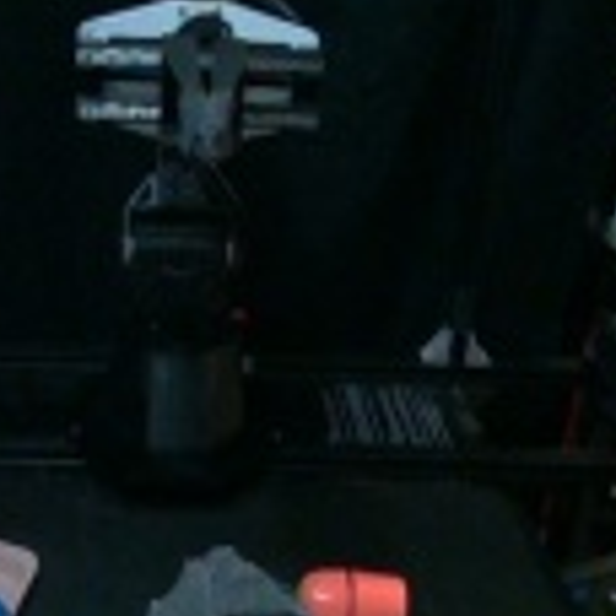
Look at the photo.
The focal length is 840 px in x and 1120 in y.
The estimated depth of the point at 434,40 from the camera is 35.4 inches.
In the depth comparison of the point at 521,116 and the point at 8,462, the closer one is the point at 8,462.
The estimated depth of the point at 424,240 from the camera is 37.6 inches.
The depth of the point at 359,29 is 35.4 inches.
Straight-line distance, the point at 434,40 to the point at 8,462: 20.7 inches.
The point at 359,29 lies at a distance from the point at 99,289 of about 13.4 inches.
